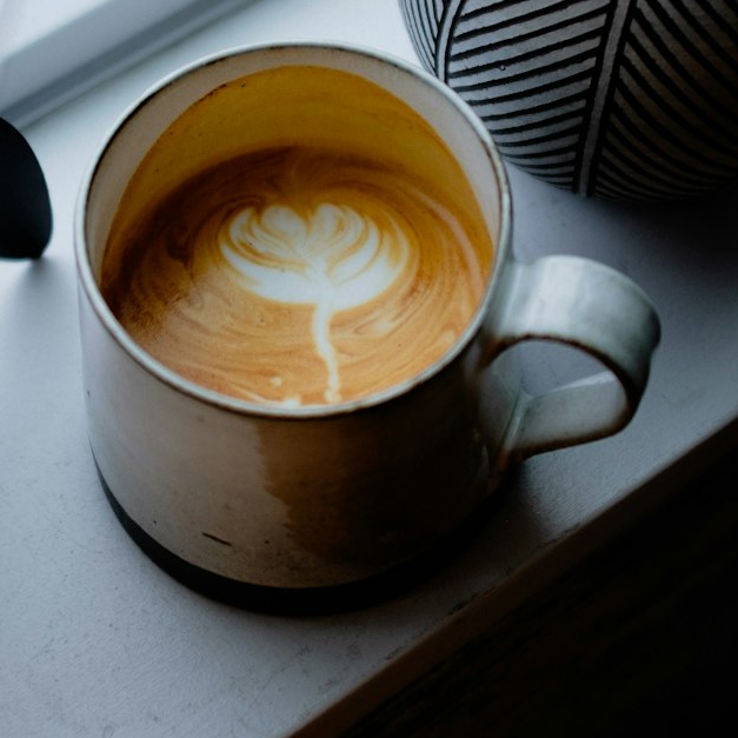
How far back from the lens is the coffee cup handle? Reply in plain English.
Around 17.9 inches.

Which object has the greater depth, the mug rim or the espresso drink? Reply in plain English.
That's the espresso drink.

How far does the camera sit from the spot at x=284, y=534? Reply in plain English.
Close to 18.5 inches.

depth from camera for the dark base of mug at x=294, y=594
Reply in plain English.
That's 19.5 inches.

